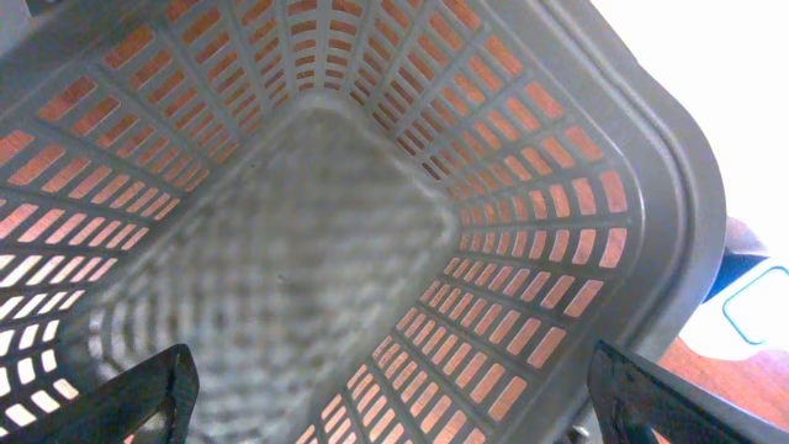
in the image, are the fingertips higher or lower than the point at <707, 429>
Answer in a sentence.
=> The fingertips are higher in the image.
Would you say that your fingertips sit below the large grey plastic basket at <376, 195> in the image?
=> Yes.
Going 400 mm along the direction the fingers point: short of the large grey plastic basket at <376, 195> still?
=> no
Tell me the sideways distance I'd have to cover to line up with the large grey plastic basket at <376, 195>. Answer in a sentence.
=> To line the gripper up with the large grey plastic basket at <376, 195>, it needs to move 2.1 cm left.
